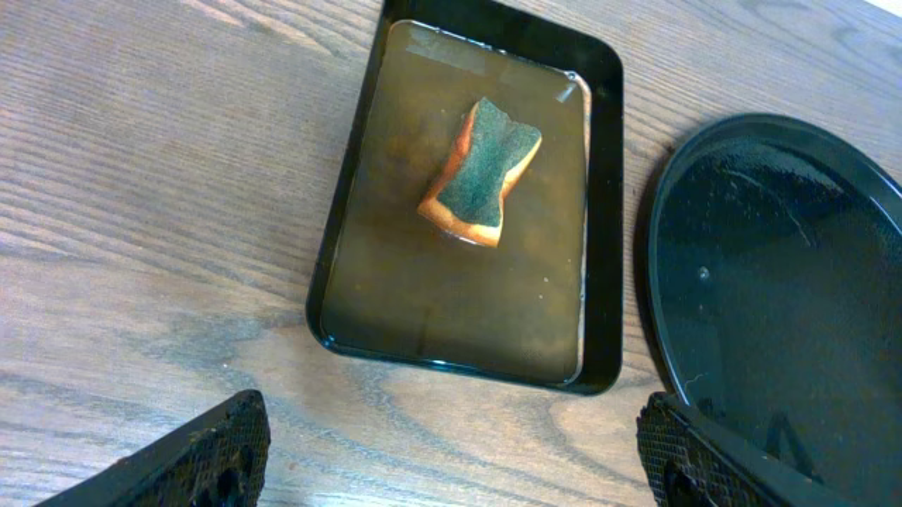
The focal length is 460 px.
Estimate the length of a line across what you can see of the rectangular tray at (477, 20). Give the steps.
Physical span: about 18.8 cm
Opposite edges: (342, 164), (622, 211)
Apparent span = sqrt((622 - 342)^2 + (211 - 164)^2) = 284 px
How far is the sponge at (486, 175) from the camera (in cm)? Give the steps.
Physical span: about 4.6 cm
Opposite edges: (450, 156), (511, 189)
Apparent span = sqrt((511 - 450)^2 + (189 - 156)^2) = 69 px
Depth = focal length * physical span / apparent span = 460 * 4.6 / 69 = 30.7 cm
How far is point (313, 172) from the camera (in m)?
0.294
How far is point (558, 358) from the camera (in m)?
0.302
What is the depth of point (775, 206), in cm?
40.6
